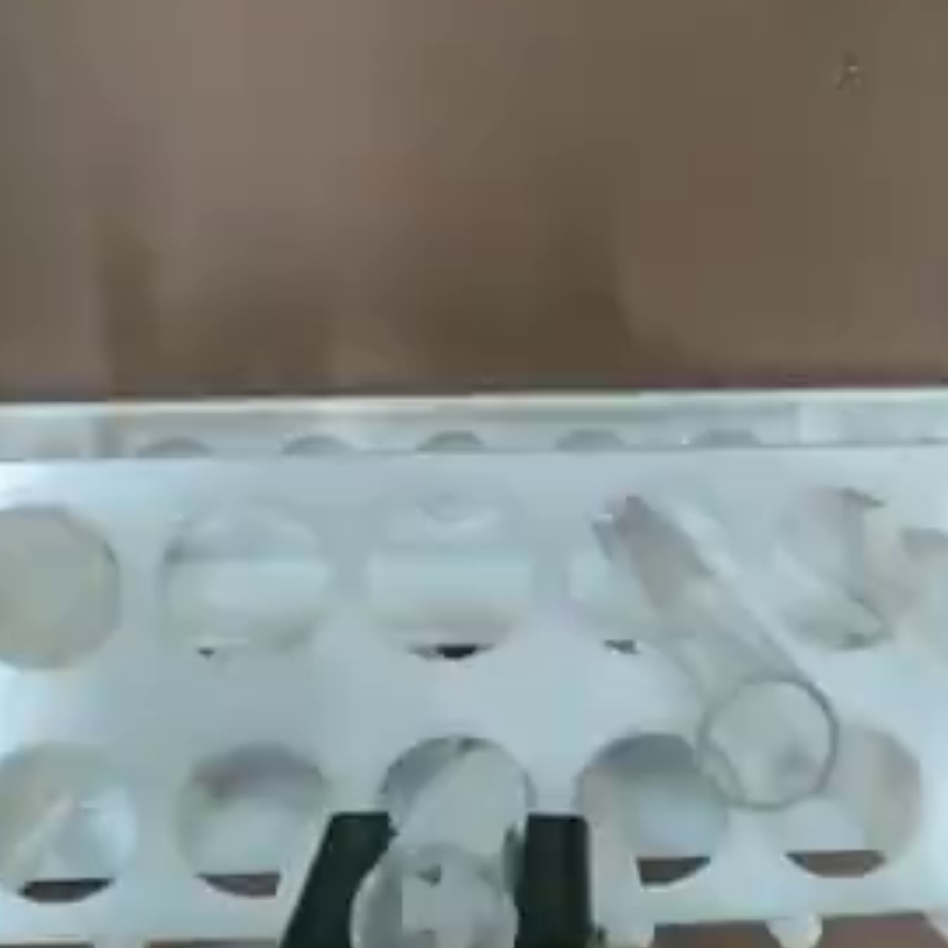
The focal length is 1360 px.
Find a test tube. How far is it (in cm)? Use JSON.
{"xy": [764, 718], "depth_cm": 19.0}
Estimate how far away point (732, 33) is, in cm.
27.1
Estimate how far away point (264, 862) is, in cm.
19.0
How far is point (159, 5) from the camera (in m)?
0.265
